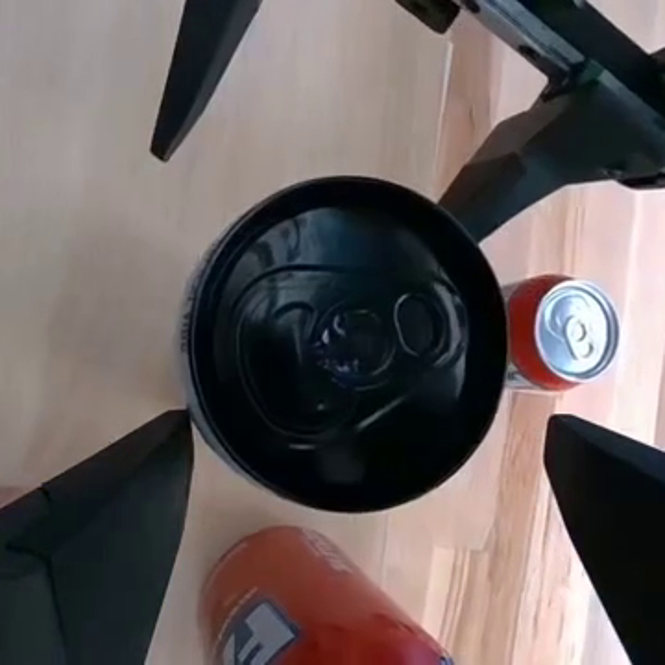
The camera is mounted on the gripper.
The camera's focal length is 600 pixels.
Quick check: fingertips to the tall can at (562,314), along the approach axis, how far? Use meters.
approx. 0.205 meters
Work out how far left or right the tall can at (562,314) is from the claw. Use meters.
right: 0.113 meters
